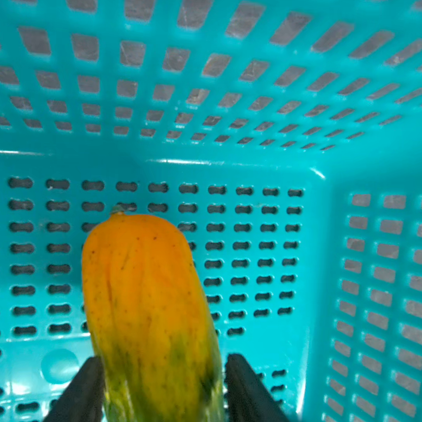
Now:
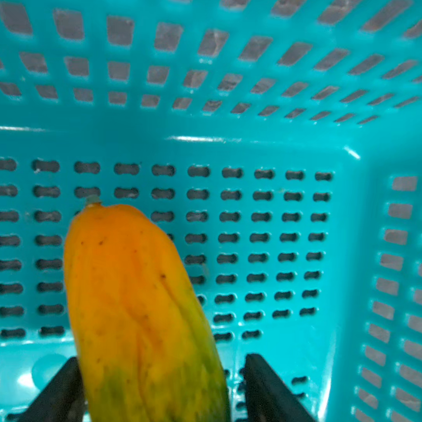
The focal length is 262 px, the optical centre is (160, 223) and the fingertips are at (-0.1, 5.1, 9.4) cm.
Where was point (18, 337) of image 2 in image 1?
[29, 333]
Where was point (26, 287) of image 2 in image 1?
[38, 289]
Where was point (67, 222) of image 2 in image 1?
[77, 232]
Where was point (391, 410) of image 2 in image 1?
[356, 396]
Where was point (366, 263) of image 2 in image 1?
[333, 268]
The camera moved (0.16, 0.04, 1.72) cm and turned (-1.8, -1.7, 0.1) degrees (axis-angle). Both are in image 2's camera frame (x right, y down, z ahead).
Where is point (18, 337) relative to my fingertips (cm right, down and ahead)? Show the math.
Match in image 1: (29, 333)
Lens distortion: small
Without the rotation = (29, 333) rotated by (1.8, 1.7, -0.1) degrees = (40, 322)
Parallax in x = 40 - 18 = 22 px
Pixels from centre = 40 - 160 = -120 px
Depth = (focal length * move right - pixels from centre * move ahead) / parallax = (262 * 0.16 - (-120) * 1.72) / 22 = (41.92 - (-206.4)) / 22 = 248.32 / 22 = 11.3 cm
Right of the camera ~ -6.2 cm
Down from the camera ~ 4.6 cm
From the fingertips = (right, down, depth) - fingertips = (-6.2, 4.6, 11.3) - (-0.1, 5.1, 9.4) = (-6.1, -0.5, 1.9) cm
Between the fingers? no
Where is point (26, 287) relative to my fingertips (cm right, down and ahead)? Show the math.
Match in image 1: (38, 289)
Lens distortion: small
Without the rotation = (38, 289) rotated by (1.8, 1.7, -0.1) degrees = (48, 280)
Parallax in x = 48 - 26 = 22 px
Pixels from centre = 48 - 160 = -112 px
Depth = (focal length * move right - pixels from centre * move ahead) / parallax = (262 * 0.16 - (-112) * 1.72) / 22 = (41.92 - (-192.64)) / 22 = 234.56 / 22 = 10.7 cm
Right of the camera ~ -5.5 cm
Down from the camera ~ 2.4 cm
From the fingertips = (right, down, depth) - fingertips = (-5.5, 2.4, 10.7) - (-0.1, 5.1, 9.4) = (-5.4, -2.7, 1.3) cm
Between the fingers? no
